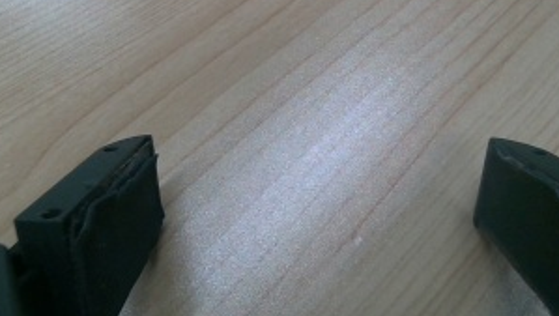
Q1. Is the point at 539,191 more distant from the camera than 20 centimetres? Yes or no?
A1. no

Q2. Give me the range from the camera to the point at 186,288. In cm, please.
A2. 9.6 centimetres

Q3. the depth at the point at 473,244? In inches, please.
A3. 3.9 inches

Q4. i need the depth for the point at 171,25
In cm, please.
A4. 13.2 centimetres

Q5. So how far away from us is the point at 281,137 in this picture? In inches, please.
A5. 4.5 inches

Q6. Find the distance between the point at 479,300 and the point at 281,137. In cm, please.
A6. 6.5 centimetres

